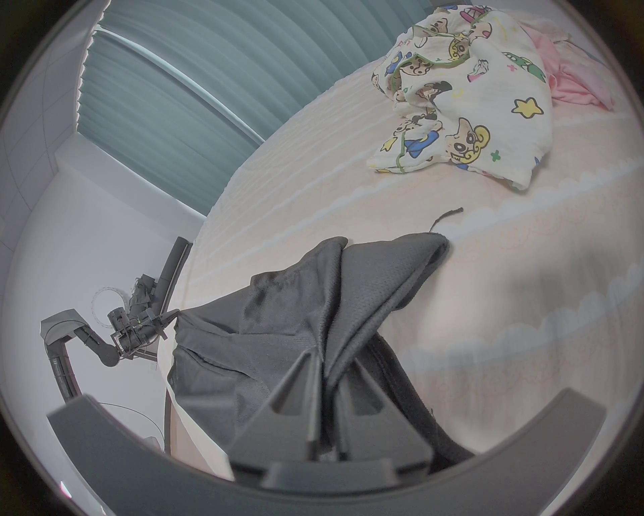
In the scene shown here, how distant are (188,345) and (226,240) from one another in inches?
11.06

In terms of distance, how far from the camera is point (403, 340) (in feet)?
0.316

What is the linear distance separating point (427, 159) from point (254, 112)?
1.599 metres

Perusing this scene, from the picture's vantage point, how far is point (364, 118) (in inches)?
10.22

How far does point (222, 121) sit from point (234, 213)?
1.334 m

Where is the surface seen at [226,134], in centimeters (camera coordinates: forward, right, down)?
(124.8, -86.3, -112.5)

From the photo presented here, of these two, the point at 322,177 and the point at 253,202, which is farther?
the point at 253,202

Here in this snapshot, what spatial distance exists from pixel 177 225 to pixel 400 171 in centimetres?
275.2

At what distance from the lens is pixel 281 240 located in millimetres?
240

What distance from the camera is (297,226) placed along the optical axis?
226mm

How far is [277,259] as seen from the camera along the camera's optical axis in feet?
0.734

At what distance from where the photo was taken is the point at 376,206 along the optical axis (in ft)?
0.508

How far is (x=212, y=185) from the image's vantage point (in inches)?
69.92

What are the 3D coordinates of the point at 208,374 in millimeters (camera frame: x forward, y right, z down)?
(201, -169, 172)

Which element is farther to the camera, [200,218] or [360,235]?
[200,218]

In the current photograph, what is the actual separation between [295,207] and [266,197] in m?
0.161

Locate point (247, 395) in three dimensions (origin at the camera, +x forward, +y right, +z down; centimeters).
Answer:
(13.0, -6.9, 12.8)

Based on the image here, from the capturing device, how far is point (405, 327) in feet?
0.325

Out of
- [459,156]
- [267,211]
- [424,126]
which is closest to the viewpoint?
[459,156]

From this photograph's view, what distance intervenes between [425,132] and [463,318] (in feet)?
0.514

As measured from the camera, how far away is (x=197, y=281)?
48.8cm

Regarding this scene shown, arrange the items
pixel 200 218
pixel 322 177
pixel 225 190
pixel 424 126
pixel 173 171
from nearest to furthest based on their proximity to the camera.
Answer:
pixel 424 126 → pixel 322 177 → pixel 225 190 → pixel 173 171 → pixel 200 218

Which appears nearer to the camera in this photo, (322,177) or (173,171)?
(322,177)
